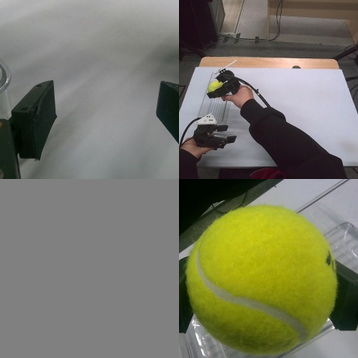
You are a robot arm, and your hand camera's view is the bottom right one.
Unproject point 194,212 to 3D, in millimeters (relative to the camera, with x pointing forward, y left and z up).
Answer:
(1036, 497, 378)

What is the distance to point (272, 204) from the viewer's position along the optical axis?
0.896 feet

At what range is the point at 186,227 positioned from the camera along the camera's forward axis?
1.076m

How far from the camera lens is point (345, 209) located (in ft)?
0.793

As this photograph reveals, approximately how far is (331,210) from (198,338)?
0.831 feet

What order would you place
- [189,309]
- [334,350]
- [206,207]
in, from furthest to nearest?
1. [206,207]
2. [334,350]
3. [189,309]

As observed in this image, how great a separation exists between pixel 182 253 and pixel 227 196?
97.8cm

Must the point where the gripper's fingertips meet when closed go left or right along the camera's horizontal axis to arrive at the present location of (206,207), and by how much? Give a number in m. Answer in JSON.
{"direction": "left", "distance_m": 0.417}

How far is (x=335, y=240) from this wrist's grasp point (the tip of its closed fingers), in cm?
15.2

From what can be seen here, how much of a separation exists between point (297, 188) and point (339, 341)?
0.230 metres

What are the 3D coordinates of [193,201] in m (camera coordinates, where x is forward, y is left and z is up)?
(0.960, 0.471, 0.427)

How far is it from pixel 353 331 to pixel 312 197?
194 millimetres

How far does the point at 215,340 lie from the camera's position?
196mm

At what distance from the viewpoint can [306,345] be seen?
0.180m

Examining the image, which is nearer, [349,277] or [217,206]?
[349,277]

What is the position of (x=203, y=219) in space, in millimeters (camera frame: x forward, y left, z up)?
(1191, 504, 379)

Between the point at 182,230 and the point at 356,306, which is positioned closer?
the point at 356,306

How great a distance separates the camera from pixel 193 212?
1.027 m

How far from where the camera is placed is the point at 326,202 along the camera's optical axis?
254 mm

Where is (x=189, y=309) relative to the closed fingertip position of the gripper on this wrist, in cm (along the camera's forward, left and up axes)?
(-3.5, 3.1, -1.4)

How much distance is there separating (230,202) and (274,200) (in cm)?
106.2

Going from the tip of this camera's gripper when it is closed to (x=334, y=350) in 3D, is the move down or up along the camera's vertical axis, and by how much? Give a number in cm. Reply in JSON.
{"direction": "down", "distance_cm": 7.7}

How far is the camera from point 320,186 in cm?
26.7

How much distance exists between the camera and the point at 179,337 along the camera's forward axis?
0.205m

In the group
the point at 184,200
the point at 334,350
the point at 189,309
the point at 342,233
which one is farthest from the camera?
the point at 184,200

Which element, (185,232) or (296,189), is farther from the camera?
(185,232)
